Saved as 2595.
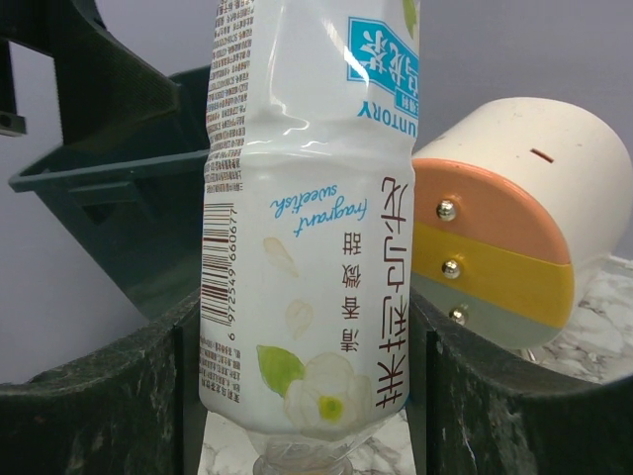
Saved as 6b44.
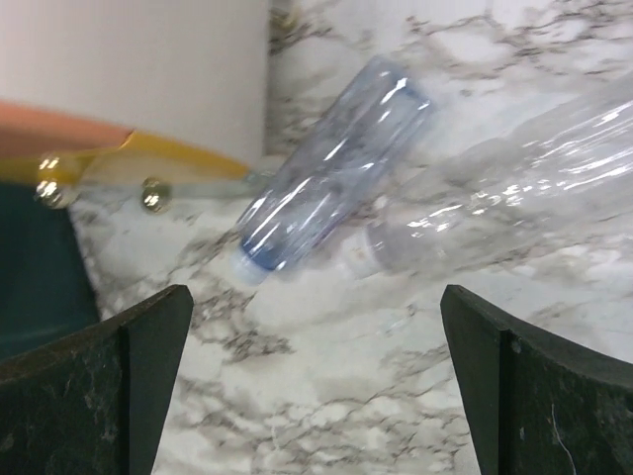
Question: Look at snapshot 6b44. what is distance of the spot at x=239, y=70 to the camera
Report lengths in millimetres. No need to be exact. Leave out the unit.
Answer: 240

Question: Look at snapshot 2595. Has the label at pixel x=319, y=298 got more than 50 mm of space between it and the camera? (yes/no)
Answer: yes

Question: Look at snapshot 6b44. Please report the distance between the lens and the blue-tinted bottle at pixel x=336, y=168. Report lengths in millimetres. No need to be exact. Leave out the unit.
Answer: 327

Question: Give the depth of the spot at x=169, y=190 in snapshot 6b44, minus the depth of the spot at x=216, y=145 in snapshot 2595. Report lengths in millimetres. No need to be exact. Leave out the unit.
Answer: 220

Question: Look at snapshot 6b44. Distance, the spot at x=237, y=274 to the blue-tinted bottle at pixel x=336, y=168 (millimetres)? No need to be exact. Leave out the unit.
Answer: 125

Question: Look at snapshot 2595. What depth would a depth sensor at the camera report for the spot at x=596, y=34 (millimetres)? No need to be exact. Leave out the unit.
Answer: 454

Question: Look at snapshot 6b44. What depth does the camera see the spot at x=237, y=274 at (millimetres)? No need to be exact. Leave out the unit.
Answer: 370

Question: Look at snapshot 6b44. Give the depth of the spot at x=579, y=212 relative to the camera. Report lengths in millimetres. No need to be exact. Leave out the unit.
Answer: 253

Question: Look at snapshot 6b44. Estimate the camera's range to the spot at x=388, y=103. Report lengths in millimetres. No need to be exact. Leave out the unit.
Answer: 308

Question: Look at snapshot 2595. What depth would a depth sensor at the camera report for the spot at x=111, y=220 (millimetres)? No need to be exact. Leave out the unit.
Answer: 424

